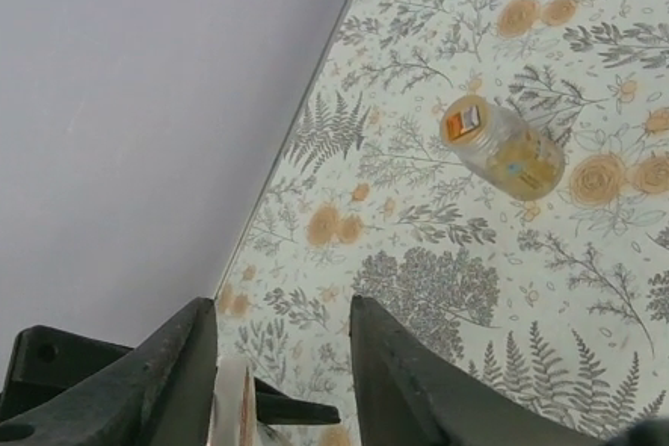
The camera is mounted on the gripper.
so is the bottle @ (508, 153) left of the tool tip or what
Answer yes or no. no
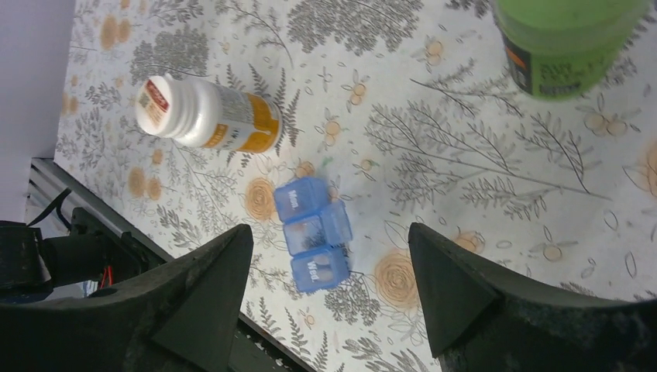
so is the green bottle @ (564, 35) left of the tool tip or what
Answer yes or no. no
